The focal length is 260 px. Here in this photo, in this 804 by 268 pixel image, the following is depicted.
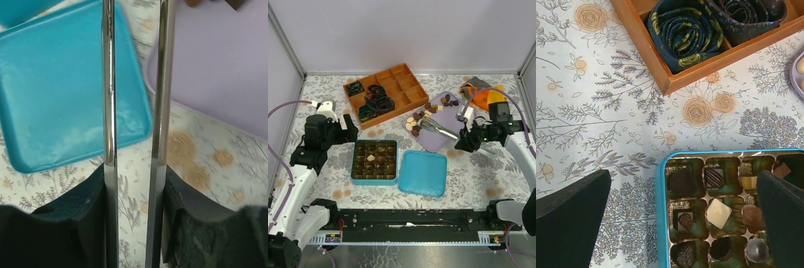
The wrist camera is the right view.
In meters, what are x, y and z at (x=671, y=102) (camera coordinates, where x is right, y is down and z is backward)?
(0.002, -0.040, -0.336)

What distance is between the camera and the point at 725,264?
29.3cm

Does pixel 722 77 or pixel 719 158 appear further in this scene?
pixel 722 77

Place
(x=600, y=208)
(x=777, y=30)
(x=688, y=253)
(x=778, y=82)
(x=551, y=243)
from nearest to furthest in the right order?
1. (x=551, y=243)
2. (x=600, y=208)
3. (x=688, y=253)
4. (x=777, y=30)
5. (x=778, y=82)

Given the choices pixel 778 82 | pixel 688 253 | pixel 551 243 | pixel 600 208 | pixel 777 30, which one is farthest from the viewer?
pixel 778 82

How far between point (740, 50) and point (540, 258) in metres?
0.303

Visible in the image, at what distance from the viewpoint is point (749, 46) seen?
0.320 meters

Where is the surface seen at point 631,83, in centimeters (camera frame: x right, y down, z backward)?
(-4.8, -6.3, -33.2)

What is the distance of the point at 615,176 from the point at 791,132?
247 mm

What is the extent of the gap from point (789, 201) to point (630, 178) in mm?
233

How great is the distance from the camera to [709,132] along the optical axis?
13.28 inches

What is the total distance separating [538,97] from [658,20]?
0.164 metres

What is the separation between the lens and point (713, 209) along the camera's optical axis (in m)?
0.296

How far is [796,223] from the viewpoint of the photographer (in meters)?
0.092

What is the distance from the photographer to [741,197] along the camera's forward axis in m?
0.304

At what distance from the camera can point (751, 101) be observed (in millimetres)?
356

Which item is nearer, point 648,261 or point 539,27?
point 648,261

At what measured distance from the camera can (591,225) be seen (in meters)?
0.121

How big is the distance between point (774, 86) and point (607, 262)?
31.5cm

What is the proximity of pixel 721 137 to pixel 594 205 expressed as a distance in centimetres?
24.0

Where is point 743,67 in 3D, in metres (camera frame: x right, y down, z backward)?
(0.105, -0.094, -0.364)

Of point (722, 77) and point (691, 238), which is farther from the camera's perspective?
point (722, 77)

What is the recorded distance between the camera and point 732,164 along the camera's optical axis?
0.294m
